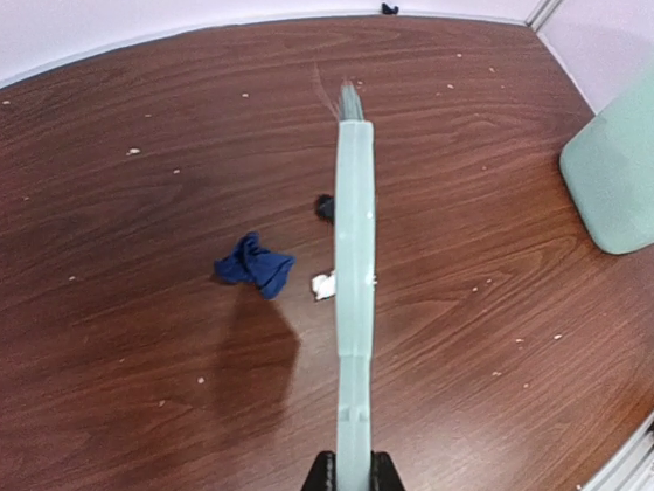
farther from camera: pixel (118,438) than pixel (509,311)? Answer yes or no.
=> No.
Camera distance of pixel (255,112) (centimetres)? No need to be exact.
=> 41
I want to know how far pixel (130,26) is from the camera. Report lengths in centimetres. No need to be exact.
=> 42
